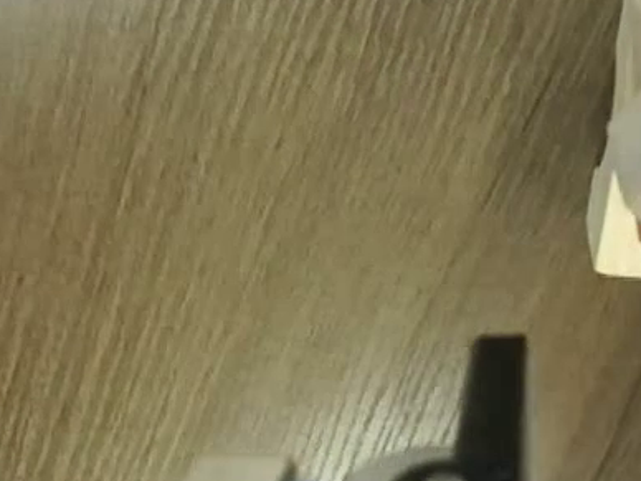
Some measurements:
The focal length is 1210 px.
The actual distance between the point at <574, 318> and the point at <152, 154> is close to 5 in.
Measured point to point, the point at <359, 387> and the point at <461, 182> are 3 in apart.
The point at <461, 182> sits 12 in from the camera.
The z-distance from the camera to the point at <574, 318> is 13 in.
